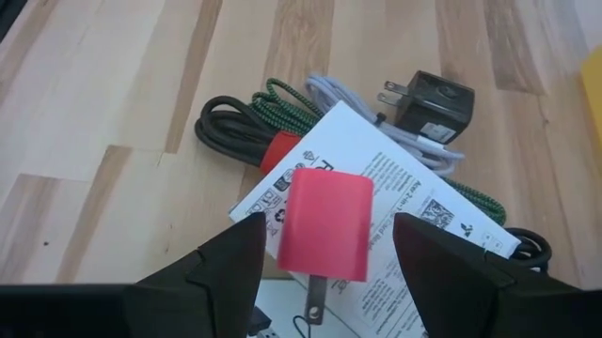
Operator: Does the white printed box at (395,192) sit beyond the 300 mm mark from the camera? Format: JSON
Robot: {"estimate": false}
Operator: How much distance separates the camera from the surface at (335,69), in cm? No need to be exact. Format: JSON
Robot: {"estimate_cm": 23}
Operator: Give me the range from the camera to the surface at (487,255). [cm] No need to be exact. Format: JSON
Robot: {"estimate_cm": 7}
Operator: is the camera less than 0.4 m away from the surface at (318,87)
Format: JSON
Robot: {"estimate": true}
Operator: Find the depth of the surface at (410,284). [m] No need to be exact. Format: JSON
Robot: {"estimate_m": 0.09}
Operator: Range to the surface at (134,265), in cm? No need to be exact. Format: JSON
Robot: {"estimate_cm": 17}
